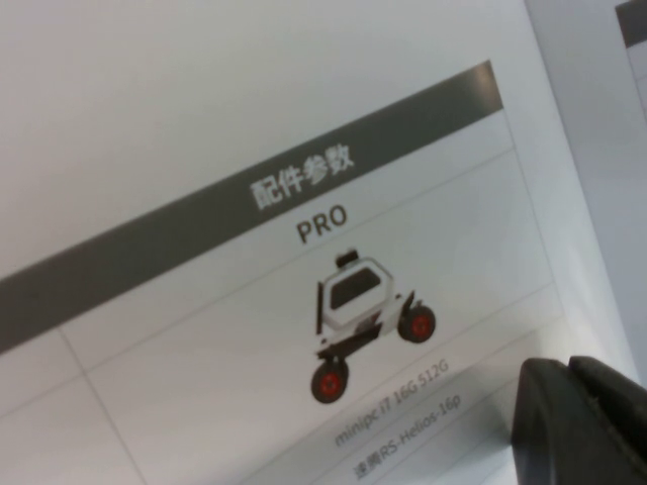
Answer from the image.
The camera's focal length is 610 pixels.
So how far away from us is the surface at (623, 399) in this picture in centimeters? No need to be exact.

9

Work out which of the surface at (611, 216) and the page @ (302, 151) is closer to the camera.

page @ (302, 151)

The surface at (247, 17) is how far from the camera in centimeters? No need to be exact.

9

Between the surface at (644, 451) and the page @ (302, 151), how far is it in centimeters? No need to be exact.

6

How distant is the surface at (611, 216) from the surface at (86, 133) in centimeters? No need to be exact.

10

